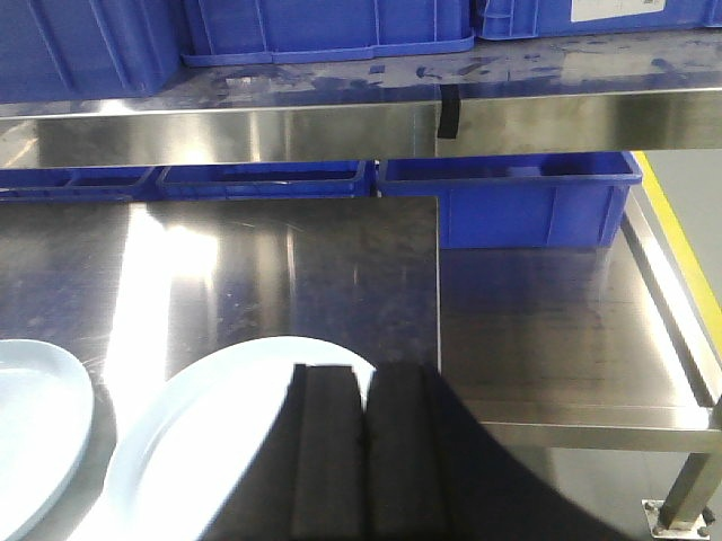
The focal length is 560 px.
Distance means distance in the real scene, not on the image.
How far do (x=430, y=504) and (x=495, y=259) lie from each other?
105.2cm

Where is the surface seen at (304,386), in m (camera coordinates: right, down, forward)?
(-0.011, 0.025, 0.104)

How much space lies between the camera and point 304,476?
0.082m

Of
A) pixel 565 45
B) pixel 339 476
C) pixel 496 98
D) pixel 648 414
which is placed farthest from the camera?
pixel 648 414

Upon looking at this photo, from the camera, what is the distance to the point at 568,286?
1.016 m

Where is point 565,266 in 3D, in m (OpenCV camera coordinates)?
(0.384, 0.028, 1.059)

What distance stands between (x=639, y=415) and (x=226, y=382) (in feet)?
2.091

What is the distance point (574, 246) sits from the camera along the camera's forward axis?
3.602 feet

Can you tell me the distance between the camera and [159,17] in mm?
604

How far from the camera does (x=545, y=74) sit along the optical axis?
54.6cm

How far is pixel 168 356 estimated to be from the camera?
0.426m

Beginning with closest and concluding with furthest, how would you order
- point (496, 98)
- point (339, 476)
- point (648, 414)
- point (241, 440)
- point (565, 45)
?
point (339, 476), point (241, 440), point (496, 98), point (565, 45), point (648, 414)

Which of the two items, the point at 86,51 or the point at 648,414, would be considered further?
the point at 648,414

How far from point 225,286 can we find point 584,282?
750mm

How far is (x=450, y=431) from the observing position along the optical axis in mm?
90

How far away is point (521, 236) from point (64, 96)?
80.9 centimetres

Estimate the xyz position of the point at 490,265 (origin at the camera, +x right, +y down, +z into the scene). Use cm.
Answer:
(24.9, 2.7, 108.7)

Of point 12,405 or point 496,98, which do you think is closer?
point 12,405

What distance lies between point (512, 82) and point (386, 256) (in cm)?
20.5

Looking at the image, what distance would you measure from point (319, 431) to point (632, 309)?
98.9 centimetres

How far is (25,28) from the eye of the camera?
1.851ft

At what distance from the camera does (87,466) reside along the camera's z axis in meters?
0.358

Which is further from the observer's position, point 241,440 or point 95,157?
point 95,157
